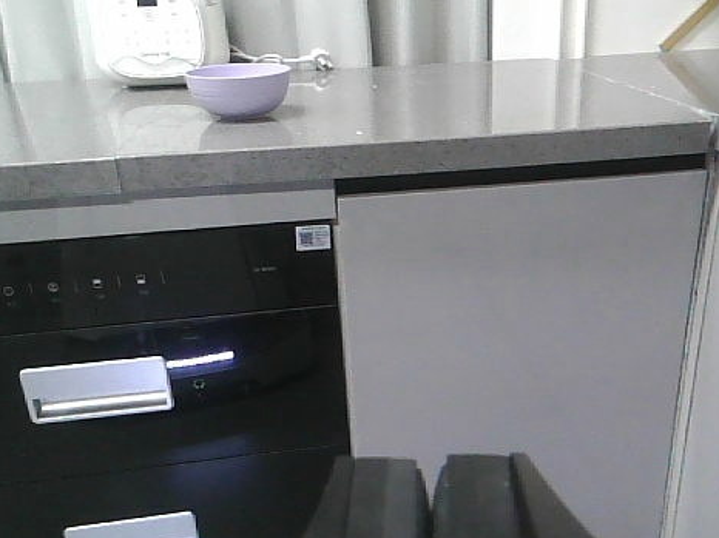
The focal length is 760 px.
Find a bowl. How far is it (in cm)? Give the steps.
Position in the image: (230, 90)
Edge pixels: (190, 91), (286, 91)
Size in the image = 286 - 190 = 96 px
Actual size ≈ 11.7 cm
Depth = focal length × actual size / size in the image = 760 × 11.7 / 96 = 92.6 cm
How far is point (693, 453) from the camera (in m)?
1.09
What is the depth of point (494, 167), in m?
0.90
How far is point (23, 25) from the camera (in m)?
1.33
